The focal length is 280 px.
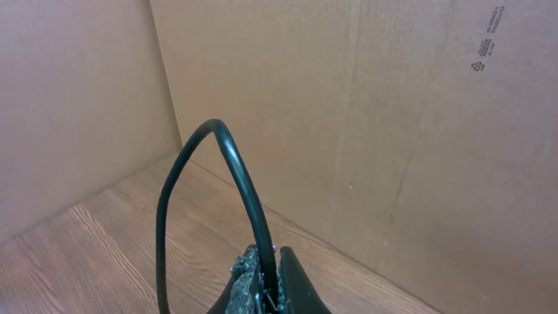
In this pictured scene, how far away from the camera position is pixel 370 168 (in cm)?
56.6

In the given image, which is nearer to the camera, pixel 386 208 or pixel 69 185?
pixel 386 208

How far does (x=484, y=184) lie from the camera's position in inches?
17.02

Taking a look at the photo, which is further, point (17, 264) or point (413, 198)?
point (17, 264)

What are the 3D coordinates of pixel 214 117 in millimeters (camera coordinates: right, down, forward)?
(-190, -118, 872)

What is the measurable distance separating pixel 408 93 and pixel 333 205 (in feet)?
1.09

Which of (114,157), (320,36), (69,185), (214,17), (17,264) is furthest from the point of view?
(114,157)

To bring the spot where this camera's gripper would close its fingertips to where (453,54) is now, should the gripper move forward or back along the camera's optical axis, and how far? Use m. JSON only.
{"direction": "forward", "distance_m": 0.288}

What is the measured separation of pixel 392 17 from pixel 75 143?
3.075 feet

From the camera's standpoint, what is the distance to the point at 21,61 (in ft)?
2.32

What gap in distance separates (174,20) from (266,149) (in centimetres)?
44.4

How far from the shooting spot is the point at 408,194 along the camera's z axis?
533 millimetres

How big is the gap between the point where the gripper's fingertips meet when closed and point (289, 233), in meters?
0.74

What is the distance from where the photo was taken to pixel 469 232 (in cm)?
48.4

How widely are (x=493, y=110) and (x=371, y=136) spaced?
0.19m

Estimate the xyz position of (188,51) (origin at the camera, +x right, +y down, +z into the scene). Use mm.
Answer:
(-252, -300, 808)

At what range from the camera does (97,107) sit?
0.88 meters

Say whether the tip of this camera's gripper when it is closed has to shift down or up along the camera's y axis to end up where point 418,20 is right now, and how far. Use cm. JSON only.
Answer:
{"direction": "up", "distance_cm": 22.4}

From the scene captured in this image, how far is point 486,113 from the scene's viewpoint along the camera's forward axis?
39.0 cm

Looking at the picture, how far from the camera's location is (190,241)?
80.0 centimetres

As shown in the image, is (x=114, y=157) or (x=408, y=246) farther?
(x=114, y=157)

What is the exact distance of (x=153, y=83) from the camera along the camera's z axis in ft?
3.25

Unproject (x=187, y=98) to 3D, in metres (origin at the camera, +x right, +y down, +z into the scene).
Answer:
(-0.298, -0.191, 0.938)

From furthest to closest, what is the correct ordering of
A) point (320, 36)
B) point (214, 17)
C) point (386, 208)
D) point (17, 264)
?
point (17, 264) > point (214, 17) > point (386, 208) > point (320, 36)

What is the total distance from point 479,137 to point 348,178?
0.859 feet

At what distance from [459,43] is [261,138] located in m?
0.49

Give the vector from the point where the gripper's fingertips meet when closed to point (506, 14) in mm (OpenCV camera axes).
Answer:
(271, -201, 236)
